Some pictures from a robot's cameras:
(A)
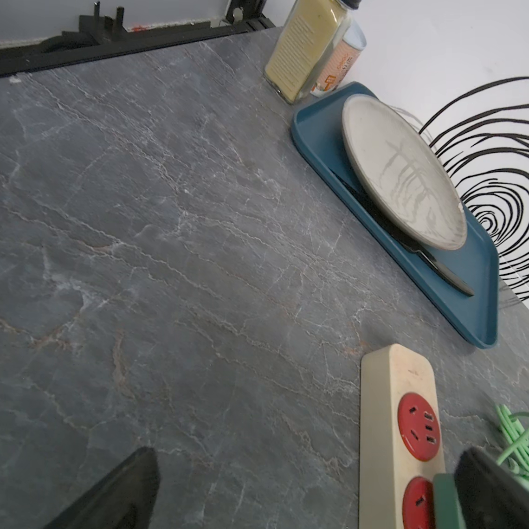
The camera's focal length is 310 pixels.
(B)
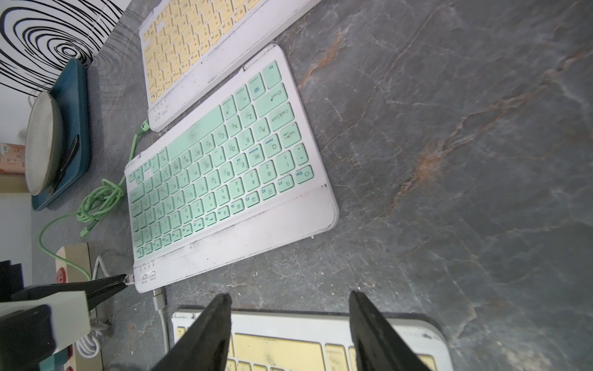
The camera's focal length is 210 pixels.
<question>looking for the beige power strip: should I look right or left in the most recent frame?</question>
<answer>left</answer>
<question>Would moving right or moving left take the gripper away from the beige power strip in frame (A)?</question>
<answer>left</answer>
